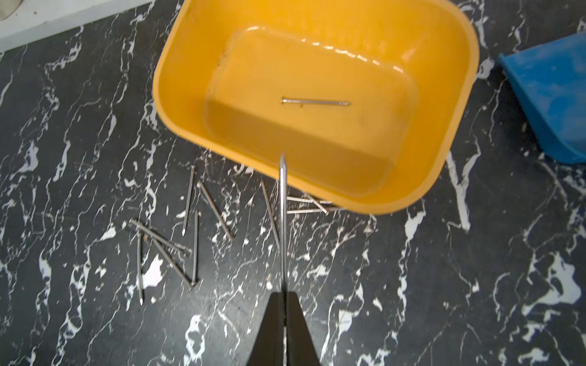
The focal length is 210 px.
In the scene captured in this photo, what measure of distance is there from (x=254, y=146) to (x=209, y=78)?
0.306 ft

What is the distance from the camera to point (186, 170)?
24.5cm

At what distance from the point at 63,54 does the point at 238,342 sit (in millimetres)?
435

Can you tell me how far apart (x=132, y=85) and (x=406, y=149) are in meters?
0.341

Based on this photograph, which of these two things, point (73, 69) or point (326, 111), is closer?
point (326, 111)

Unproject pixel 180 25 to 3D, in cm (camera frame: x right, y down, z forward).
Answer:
(-9.6, -13.8, 19.0)

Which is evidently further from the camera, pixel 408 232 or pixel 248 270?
pixel 248 270

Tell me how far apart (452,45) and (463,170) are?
106 mm

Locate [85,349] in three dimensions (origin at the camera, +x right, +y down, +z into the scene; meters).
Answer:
(-0.233, 0.180, 0.240)

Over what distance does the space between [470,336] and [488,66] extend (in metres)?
0.241

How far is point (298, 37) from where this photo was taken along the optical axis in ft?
0.764

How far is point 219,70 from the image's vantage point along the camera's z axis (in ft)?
0.803

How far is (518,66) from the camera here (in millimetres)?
195

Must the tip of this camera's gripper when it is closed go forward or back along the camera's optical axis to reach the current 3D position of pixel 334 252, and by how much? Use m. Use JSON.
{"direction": "forward", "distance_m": 0.114}

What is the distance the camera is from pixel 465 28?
5.78 inches

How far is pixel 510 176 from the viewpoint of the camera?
0.192 metres

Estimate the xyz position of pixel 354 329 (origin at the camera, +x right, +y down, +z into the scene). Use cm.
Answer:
(6.8, 13.0, 19.8)

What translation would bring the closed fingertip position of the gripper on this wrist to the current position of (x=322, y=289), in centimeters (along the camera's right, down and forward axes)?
(3.7, 4.7, 11.2)

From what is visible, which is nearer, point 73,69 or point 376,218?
point 376,218

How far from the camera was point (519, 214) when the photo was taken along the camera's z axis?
0.187 m

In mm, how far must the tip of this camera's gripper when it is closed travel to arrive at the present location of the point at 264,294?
134

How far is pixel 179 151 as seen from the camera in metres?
0.250

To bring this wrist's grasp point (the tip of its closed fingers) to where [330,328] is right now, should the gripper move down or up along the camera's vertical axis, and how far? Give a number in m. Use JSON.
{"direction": "down", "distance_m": 0.081}

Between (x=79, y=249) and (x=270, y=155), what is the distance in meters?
0.264

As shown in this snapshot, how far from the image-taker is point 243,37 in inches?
9.77
